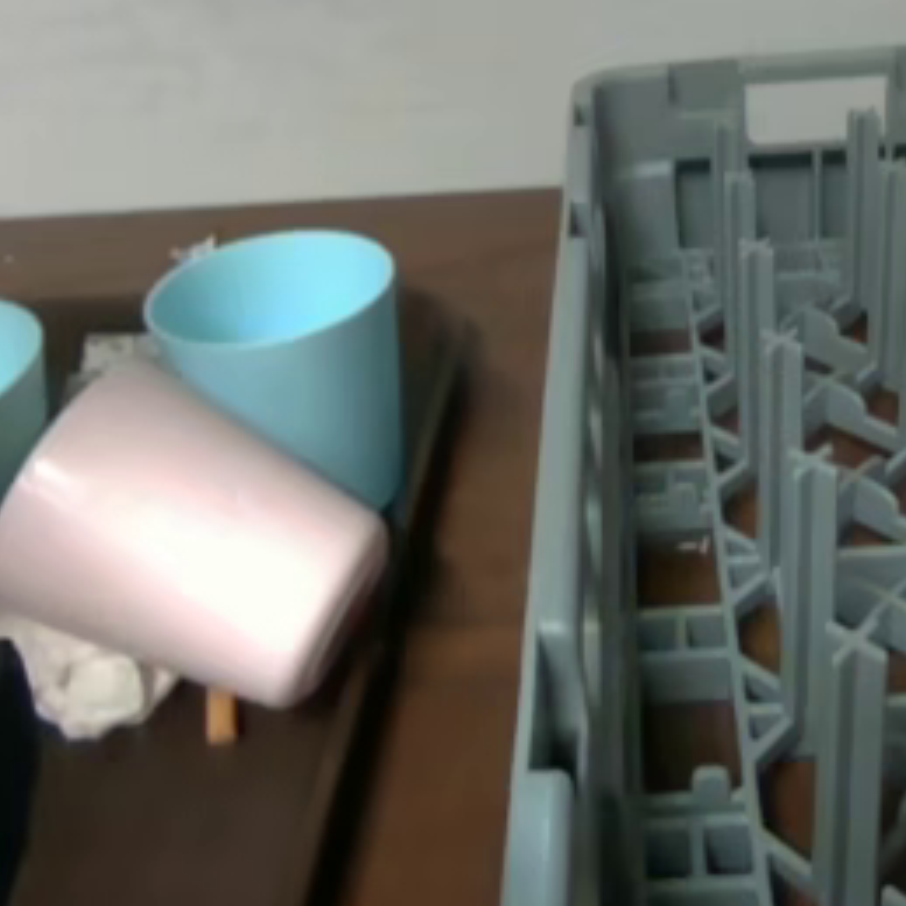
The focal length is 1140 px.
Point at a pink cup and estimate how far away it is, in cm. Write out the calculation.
Location: (183, 550)
Edge pixels: (30, 460), (342, 633)
Size in the image = sqrt((342 - 30)^2 + (633 - 460)^2) = 357 px
Actual size ≈ 8.8 cm
Depth = focal length * actual size / size in the image = 1140 * 8.8 / 357 = 28.1 cm
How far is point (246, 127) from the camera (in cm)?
61.9
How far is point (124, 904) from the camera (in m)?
0.264
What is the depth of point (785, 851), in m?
0.254
